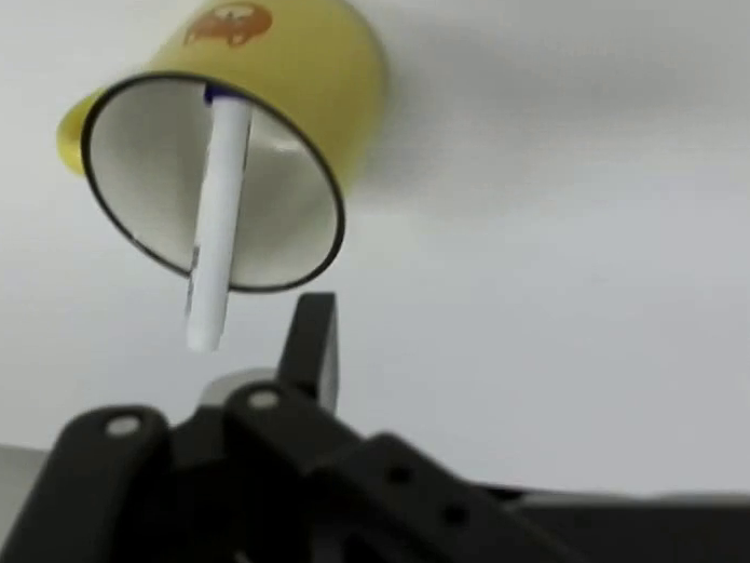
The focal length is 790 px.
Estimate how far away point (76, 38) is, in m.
0.353
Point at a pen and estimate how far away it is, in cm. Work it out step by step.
Pixel: (218, 209)
Endpoints: (205, 350), (232, 98)
Size in pixels = sqrt((232 - 205)^2 + (350 - 98)^2) = 253 px
Physical size ≈ 8.5 cm
Distance = focal length * physical size / size in pixels = 790 * 8.5 / 253 = 26.5 cm
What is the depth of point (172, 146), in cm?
31.3
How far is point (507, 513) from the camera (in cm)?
8.7
